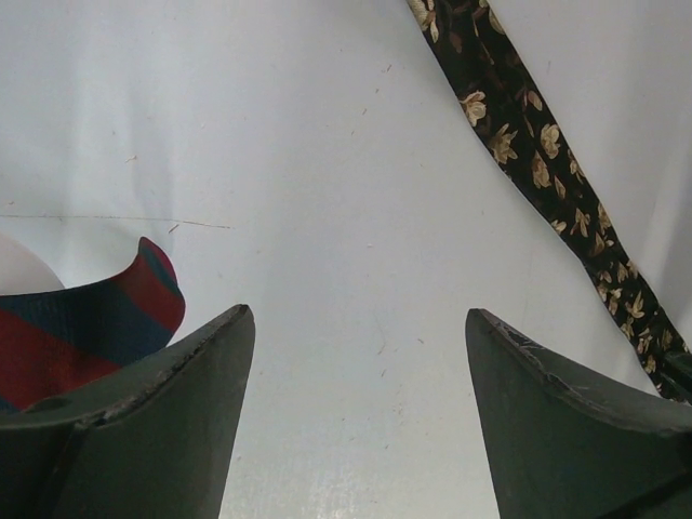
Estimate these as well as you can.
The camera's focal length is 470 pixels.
(1) Euclidean distance, fingertips → the fabric at (504, 107), in millimeters? No need to be exact. Leave out the unit.
Solution: 237
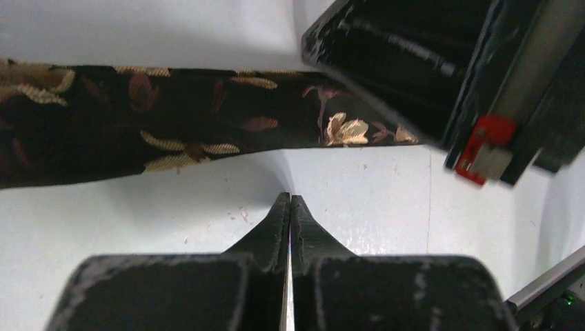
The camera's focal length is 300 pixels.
(2) Euclidean distance, fingertips → the fabric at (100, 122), in millimeters? No need to be exact. Leave out the unit.
Solution: 87
